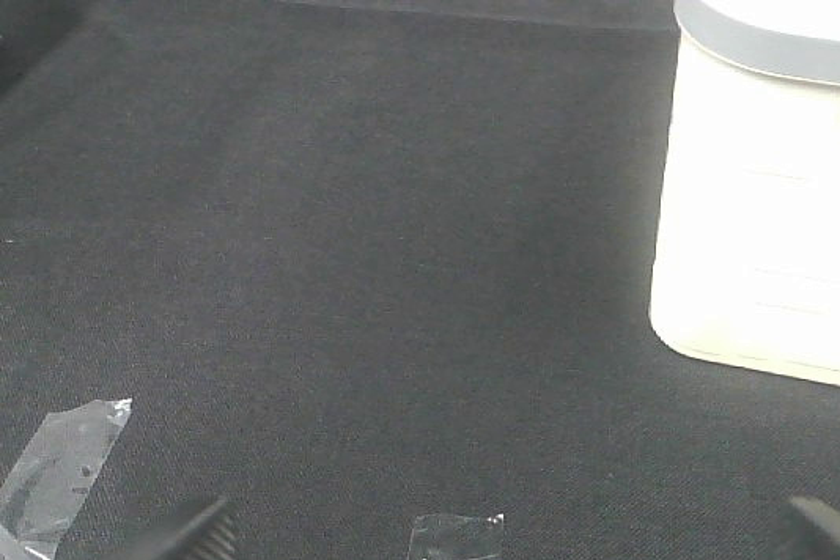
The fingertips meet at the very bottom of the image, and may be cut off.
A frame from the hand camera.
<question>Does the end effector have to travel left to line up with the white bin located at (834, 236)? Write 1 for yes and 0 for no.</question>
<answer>0</answer>
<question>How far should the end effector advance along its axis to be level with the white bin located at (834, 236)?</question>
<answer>That'd be 24 centimeters.</answer>
